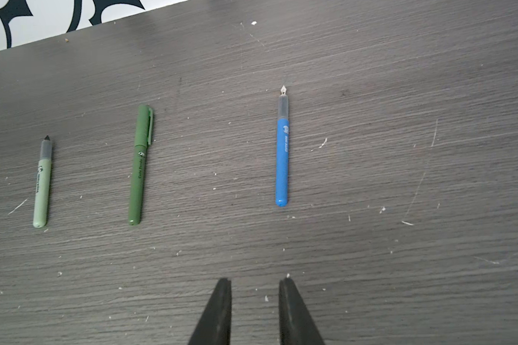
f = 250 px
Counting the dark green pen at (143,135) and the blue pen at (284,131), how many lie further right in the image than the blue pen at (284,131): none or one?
none
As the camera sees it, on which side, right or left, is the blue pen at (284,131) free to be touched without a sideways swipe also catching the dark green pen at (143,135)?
right
